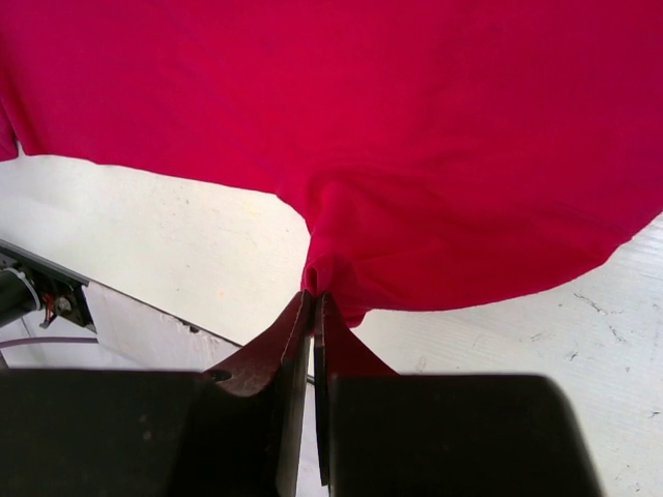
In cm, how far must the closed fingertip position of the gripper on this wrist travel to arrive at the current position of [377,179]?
10.8

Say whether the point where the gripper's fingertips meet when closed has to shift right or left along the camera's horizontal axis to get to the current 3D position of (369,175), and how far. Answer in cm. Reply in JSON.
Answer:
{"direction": "right", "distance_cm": 2.8}

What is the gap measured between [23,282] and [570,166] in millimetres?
597

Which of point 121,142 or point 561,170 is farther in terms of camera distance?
point 121,142

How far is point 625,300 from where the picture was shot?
0.669 feet

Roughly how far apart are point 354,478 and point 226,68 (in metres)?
0.269

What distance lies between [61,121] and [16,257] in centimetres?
26.5

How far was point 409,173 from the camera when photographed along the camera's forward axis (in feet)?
0.731

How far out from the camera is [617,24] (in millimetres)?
159

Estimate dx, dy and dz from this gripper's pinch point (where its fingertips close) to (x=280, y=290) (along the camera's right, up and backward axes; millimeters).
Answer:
(-34, -12, -170)

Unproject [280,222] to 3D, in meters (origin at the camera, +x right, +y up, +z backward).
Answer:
(-0.037, 0.023, -0.289)

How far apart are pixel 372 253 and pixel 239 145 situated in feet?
0.385

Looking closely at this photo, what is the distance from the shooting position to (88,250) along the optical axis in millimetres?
435

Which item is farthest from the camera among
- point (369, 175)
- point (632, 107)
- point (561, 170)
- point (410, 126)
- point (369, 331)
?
point (369, 331)

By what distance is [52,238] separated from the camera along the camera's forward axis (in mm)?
463

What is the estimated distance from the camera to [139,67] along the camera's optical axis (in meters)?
0.287

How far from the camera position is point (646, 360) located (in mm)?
212

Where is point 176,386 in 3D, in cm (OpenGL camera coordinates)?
(-1.2, -1.1, -3.2)

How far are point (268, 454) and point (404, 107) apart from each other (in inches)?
7.60

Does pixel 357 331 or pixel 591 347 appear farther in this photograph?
pixel 357 331

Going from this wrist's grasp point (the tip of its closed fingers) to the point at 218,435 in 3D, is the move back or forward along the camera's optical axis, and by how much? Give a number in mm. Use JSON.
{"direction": "back", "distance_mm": 111}

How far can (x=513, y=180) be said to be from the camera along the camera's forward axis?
0.200 metres

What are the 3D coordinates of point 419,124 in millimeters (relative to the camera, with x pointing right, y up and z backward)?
(46, 68, -212)

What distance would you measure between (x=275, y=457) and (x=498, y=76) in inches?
7.48

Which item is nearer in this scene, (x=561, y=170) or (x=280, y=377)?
(x=280, y=377)

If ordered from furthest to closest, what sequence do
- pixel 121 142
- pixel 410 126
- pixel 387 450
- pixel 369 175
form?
pixel 121 142
pixel 369 175
pixel 410 126
pixel 387 450

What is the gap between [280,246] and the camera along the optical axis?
0.300m
